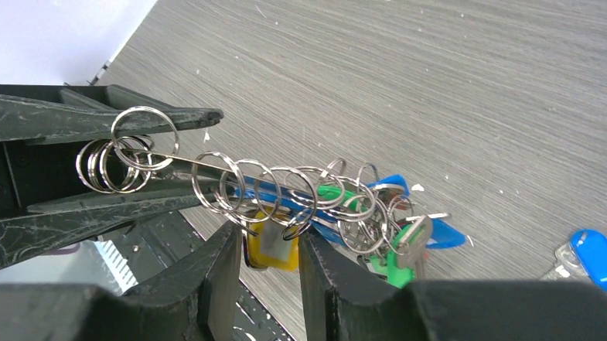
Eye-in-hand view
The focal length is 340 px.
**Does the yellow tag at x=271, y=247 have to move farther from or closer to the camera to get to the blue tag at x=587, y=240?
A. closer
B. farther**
B

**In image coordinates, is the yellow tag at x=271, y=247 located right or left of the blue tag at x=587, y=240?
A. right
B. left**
B

